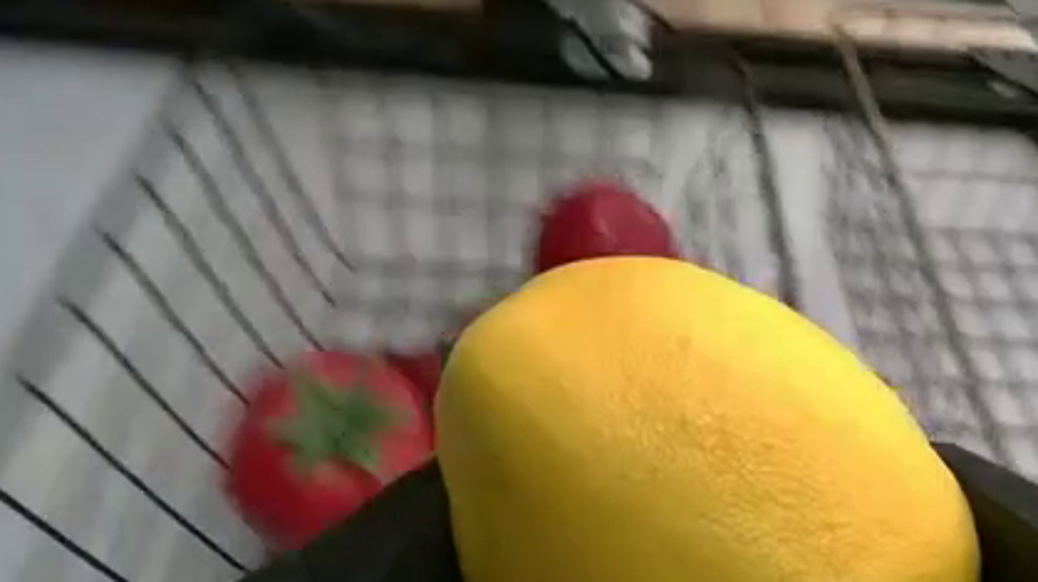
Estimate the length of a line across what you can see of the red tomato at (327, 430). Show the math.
Real size ≈ 6.9 cm
Edge pixels: (230, 495), (407, 377)
Size in the image = √((407 - 230)² + (495 - 377)²) = 213 px
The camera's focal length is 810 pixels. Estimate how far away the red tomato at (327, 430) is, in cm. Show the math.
Distance = focal length · real size / size in the image = 810 · 6.9 / 213 = 26.2 cm
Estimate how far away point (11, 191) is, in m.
0.435
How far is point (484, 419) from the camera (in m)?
0.084
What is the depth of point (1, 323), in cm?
37.9
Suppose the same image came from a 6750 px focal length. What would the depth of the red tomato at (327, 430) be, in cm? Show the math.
Distance = focal length · real size / size in the image = 6750 · 6.9 / 213 = 218.7 cm
